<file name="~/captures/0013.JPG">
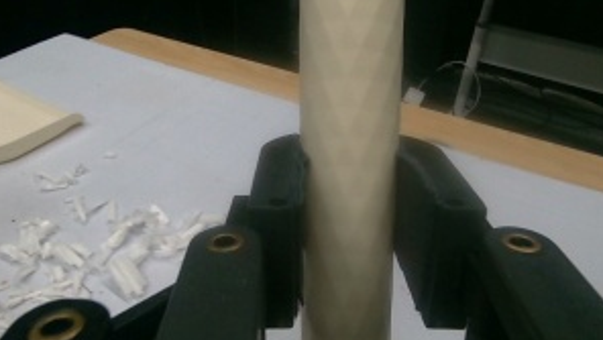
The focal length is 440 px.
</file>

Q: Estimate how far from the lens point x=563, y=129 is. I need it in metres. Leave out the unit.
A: 1.57
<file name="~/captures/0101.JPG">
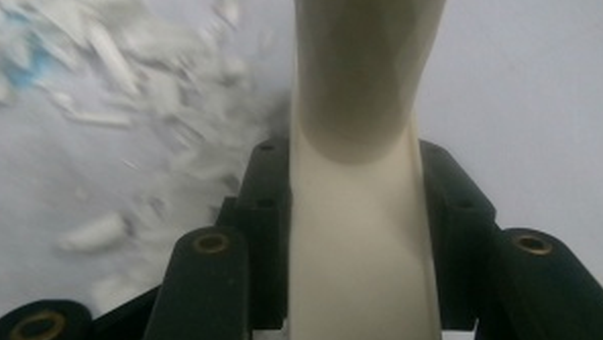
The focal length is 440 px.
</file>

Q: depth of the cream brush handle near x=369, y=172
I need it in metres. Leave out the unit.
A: 0.09
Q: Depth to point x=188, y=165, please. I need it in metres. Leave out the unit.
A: 0.16
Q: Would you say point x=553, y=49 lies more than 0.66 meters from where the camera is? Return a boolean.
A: false
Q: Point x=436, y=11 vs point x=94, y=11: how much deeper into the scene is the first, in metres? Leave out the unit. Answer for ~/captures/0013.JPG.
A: 0.47
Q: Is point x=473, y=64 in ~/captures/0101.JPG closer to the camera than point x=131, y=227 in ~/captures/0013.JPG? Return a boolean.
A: true
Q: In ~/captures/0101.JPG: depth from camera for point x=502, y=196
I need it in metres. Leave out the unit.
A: 0.21
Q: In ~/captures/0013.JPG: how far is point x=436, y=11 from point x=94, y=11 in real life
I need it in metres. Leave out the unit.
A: 1.10
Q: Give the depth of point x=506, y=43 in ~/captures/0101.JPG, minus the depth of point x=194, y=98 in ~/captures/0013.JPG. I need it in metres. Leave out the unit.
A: -0.25
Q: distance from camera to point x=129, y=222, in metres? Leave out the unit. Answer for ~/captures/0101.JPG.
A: 0.15
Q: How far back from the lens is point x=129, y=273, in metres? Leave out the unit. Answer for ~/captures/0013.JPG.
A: 0.31
